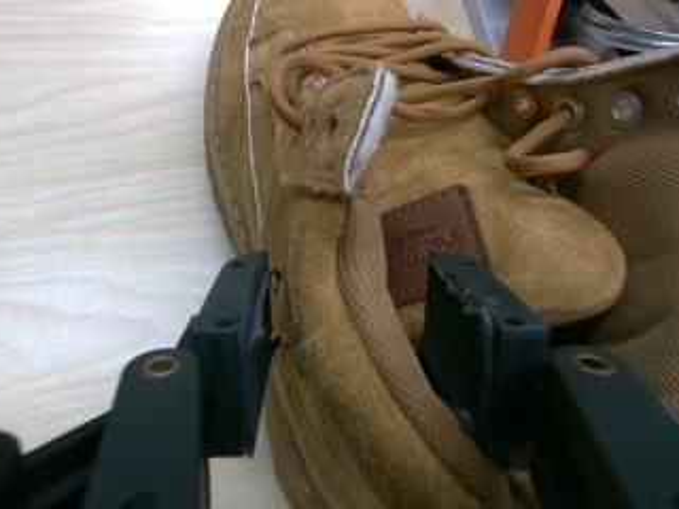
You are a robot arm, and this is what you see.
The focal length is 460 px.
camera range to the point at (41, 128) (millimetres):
218
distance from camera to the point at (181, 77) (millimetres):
245
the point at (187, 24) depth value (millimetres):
258
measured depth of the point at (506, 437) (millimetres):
78
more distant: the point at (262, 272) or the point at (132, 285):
point at (132, 285)
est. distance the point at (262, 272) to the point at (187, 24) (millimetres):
224
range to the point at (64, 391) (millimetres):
181
